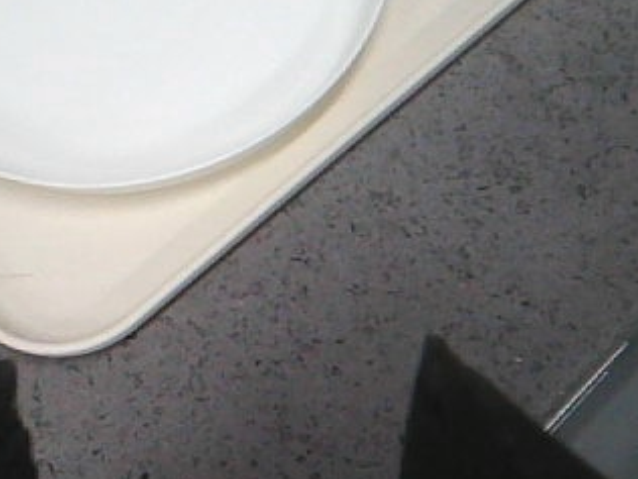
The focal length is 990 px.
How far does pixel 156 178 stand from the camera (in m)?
0.298

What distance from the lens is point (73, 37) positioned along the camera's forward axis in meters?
0.331

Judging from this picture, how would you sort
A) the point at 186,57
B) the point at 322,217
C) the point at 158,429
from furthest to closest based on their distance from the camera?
the point at 186,57, the point at 322,217, the point at 158,429

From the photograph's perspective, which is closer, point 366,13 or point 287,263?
point 287,263

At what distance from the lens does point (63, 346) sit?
28.2 cm

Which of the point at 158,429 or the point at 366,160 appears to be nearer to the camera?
the point at 158,429

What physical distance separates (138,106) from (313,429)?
0.120 metres

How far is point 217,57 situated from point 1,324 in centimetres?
11.2

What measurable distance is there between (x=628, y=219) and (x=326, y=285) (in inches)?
3.58

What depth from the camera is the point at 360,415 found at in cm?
27.9

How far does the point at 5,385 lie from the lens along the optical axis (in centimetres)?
10.5

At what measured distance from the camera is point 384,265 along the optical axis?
297 mm

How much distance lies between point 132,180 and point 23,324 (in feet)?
0.177

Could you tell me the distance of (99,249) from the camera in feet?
0.987

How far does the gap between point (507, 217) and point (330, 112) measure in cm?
6.4

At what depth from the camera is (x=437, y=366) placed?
11.4cm

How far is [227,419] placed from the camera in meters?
0.279

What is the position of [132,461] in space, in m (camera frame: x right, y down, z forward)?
(-0.052, 0.062, 0.275)

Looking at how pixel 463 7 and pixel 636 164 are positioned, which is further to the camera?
pixel 463 7

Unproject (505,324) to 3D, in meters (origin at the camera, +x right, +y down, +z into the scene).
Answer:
(0.053, 0.024, 0.289)

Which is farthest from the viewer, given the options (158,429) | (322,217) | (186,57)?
(186,57)

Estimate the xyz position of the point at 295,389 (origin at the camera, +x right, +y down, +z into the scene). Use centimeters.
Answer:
(-0.7, 4.2, 28.3)

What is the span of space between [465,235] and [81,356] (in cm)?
11.9
